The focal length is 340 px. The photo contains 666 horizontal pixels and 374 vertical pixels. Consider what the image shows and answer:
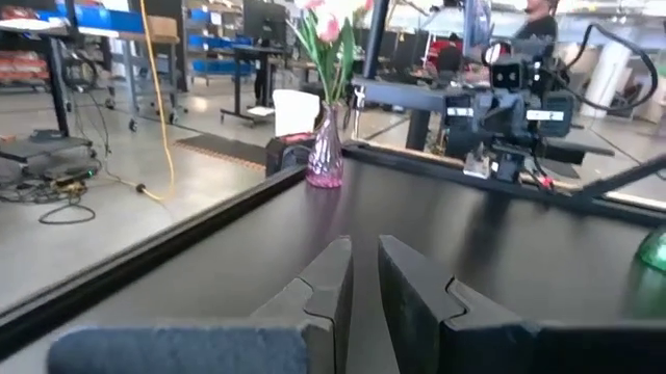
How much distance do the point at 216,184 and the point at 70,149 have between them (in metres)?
1.422

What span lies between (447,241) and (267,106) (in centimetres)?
474.2

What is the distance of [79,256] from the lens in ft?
5.403

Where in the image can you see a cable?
(159,105)

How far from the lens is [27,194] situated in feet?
7.084

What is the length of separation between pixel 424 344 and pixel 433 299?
0.39 inches

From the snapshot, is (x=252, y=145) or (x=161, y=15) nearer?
(x=252, y=145)

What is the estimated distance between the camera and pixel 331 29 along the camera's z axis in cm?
47.4

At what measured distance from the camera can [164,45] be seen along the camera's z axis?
4206 mm

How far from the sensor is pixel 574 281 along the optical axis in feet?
1.361

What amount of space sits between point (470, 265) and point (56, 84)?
3426mm

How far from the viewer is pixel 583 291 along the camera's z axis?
0.395m

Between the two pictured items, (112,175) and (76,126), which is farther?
(76,126)

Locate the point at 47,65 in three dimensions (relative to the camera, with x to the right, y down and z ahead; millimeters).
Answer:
(-2236, -965, 2582)

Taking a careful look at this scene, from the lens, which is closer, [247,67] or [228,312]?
[228,312]

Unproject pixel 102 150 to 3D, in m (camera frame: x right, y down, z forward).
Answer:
(-2.092, -0.361, 2.990)

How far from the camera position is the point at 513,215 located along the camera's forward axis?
1.913 feet

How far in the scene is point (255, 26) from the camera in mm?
4083
